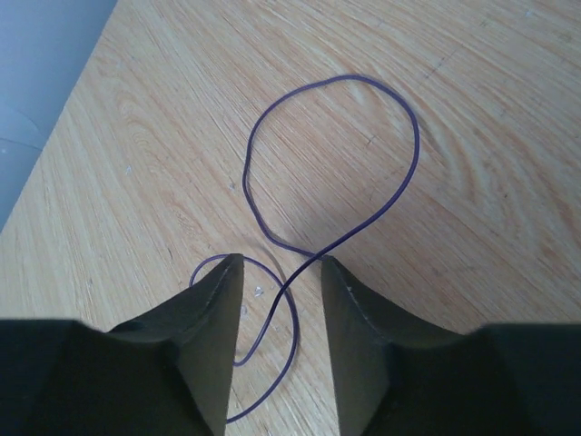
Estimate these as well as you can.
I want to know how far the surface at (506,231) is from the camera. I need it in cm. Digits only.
11.9
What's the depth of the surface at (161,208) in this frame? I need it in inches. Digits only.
9.2
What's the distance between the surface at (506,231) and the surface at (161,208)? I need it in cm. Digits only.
19.6
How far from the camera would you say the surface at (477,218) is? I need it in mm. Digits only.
124
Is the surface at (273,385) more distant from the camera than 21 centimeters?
no
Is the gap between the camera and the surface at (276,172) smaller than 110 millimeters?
no
